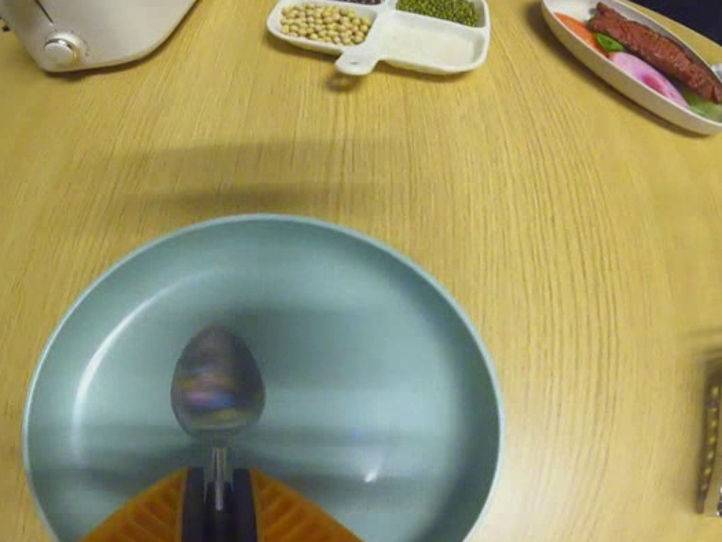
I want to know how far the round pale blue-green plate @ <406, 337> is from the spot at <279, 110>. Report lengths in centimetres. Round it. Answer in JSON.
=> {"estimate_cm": 17}
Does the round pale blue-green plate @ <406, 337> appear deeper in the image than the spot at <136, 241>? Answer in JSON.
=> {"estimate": false}
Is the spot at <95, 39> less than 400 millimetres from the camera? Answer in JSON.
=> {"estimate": true}
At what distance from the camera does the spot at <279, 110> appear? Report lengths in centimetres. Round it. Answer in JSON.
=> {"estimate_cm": 26}
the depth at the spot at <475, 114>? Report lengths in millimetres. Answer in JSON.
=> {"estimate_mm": 260}
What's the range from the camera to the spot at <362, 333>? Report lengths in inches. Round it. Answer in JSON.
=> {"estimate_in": 7}
